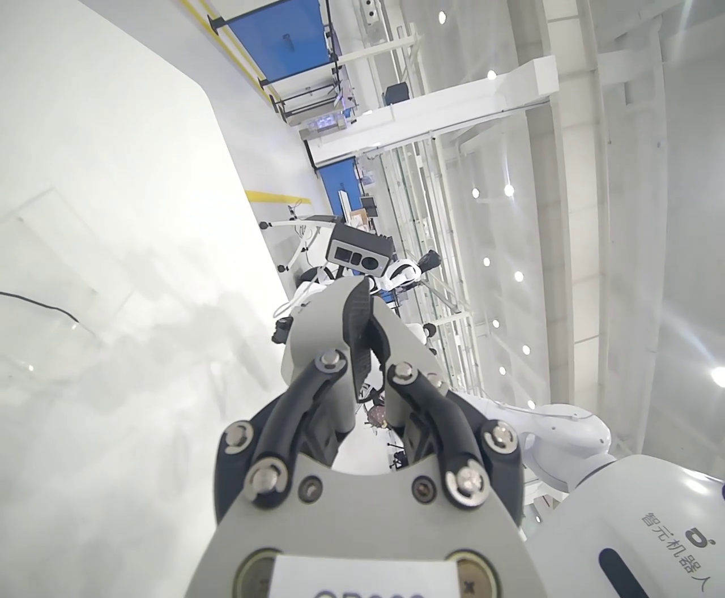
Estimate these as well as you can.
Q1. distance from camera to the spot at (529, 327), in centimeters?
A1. 500.1

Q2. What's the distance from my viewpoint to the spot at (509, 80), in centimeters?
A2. 335.9

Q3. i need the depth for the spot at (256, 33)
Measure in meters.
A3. 2.771

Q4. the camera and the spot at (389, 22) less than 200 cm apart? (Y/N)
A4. N

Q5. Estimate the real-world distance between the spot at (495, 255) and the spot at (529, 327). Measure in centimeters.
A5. 149.7

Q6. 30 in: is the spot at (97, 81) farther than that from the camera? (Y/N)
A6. N

